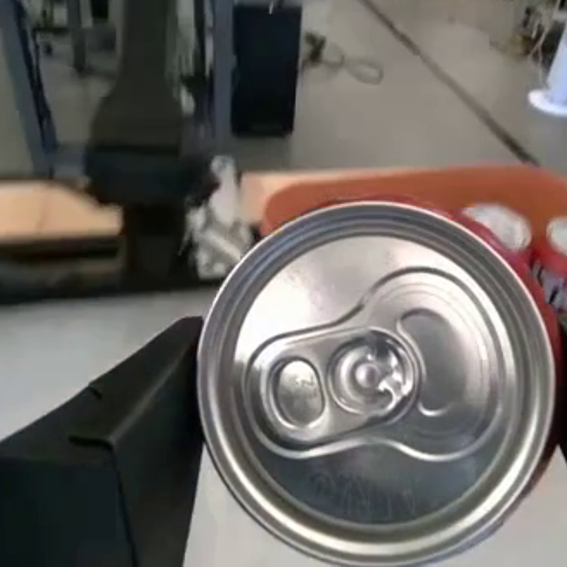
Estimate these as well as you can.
How far away is the can at (377,360) from the hand's fingertips? Roughly is fine. The Euclidean distance from the gripper fingertips to the can at (377,360) is 2 centimetres.
